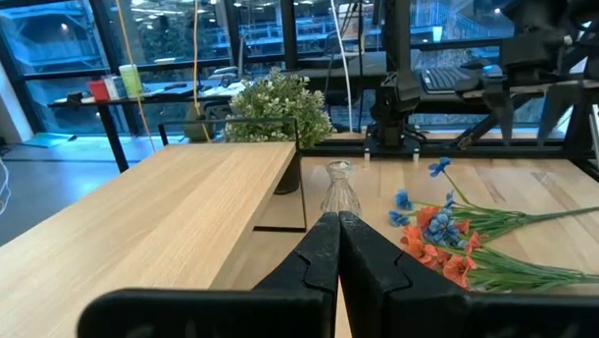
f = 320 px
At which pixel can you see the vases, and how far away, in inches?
column 339, row 193, 17.6 in
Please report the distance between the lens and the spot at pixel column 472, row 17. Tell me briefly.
Depth: 97.7 in.
